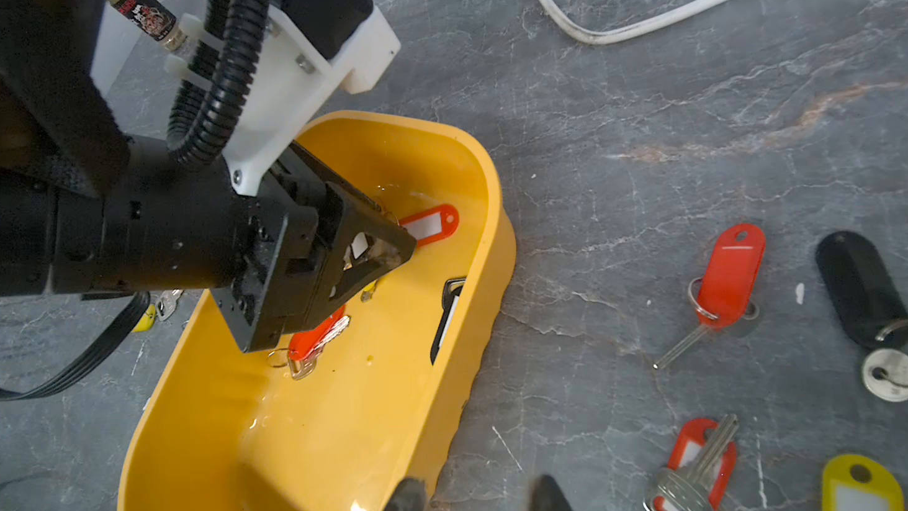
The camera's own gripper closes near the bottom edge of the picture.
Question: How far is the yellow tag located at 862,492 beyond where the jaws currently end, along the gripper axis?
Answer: Still 38 mm.

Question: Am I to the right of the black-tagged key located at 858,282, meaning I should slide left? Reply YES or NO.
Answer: NO

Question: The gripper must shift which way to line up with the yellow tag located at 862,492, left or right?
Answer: Easy: right.

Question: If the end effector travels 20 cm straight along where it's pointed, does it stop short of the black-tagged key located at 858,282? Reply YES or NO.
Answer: NO

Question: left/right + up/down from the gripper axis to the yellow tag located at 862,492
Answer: Go 142 mm right and 56 mm down.

